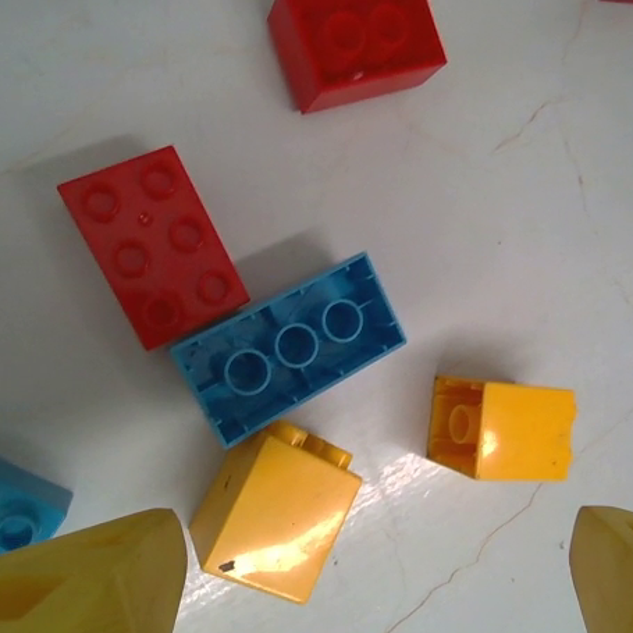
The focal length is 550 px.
Moving from the upturned blue brick near (287, 347) to the red brick near (152, 246), does the horizontal pixel coordinate increase?
a) no
b) yes
=> a)
After swapping the red brick near (152, 246) with the yellow brick near (273, 514), is the yellow brick near (273, 514) on the right or left side of the red brick near (152, 246), as seen by the camera?
a) left
b) right
=> a)
